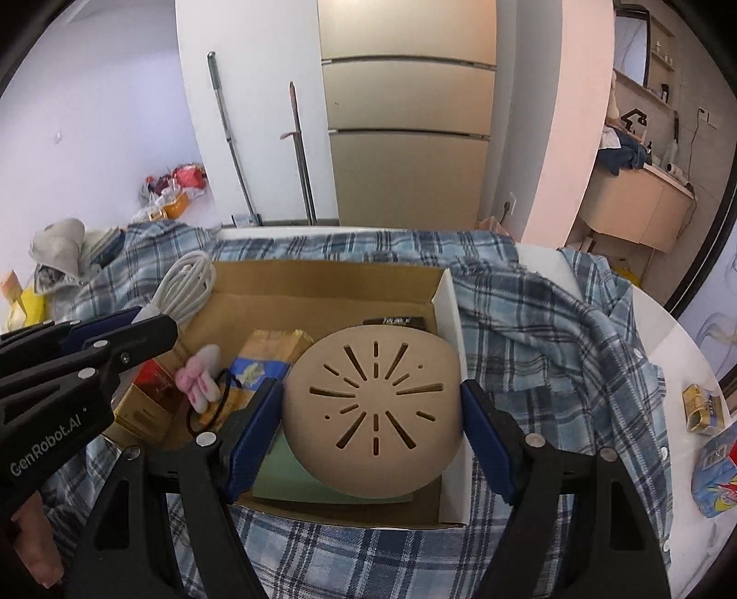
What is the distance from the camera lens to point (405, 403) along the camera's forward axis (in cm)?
10.4

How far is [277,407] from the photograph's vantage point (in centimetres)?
10.5

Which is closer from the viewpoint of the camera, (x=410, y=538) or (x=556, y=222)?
(x=410, y=538)

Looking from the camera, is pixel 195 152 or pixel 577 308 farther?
pixel 195 152

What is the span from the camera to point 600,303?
22.3 centimetres

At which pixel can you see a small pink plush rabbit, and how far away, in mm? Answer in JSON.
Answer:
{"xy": [201, 378], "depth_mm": 162}

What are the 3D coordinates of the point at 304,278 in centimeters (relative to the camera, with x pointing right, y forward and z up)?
(-5.3, 23.6, 2.5)

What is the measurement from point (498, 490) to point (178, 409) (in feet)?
0.714

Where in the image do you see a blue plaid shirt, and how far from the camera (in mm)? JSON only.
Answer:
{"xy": [553, 332], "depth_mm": 195}

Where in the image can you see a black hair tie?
(221, 406)

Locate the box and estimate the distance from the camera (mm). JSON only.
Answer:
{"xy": [454, 323], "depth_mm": 178}

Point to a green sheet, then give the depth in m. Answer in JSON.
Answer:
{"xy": [295, 475], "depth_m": 0.141}

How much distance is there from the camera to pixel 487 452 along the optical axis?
78 mm

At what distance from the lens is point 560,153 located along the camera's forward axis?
741 millimetres

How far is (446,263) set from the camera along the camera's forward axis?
0.898ft

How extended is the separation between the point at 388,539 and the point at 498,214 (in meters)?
1.495

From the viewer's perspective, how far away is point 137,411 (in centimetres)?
13.0

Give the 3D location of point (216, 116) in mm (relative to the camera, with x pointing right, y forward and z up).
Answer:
(-815, 1107, 1030)

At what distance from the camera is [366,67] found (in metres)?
0.597

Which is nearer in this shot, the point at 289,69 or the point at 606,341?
the point at 606,341

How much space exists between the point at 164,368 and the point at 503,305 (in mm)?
278

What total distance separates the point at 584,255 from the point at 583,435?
230mm
